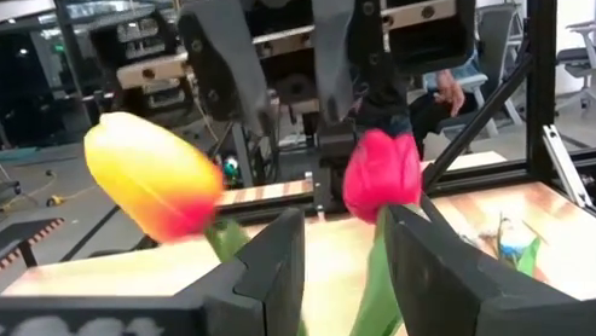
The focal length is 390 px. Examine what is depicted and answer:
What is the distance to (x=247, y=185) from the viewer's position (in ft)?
7.35

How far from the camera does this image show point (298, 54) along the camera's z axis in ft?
0.66

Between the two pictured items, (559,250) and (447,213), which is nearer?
(559,250)

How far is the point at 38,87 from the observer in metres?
4.74

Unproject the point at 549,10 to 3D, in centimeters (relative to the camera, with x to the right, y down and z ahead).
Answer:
(40.9, -25.6, 60.8)

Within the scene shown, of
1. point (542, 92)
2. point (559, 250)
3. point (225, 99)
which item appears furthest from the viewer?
point (542, 92)

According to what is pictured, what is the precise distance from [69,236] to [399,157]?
3.23m

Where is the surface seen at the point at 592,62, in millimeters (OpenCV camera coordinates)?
(2507, -897, 3174)

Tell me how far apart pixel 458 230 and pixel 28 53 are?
5.48m

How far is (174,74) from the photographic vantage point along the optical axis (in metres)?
0.19

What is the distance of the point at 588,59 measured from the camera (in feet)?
10.58

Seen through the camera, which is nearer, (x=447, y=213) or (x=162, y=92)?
(x=162, y=92)

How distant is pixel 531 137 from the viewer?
691 millimetres

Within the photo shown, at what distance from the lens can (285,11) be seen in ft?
0.62

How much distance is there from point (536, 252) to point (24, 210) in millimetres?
3982

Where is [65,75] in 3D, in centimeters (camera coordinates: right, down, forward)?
(-279.0, -111.5, 474.1)

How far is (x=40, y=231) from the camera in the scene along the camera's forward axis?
2.95m

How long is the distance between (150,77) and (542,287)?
184 millimetres

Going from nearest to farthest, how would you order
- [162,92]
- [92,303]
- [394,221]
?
[92,303], [394,221], [162,92]

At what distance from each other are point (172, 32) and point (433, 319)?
17.8cm

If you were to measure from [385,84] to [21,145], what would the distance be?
19.355 feet

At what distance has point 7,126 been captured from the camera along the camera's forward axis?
4.86 metres

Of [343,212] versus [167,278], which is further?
[343,212]
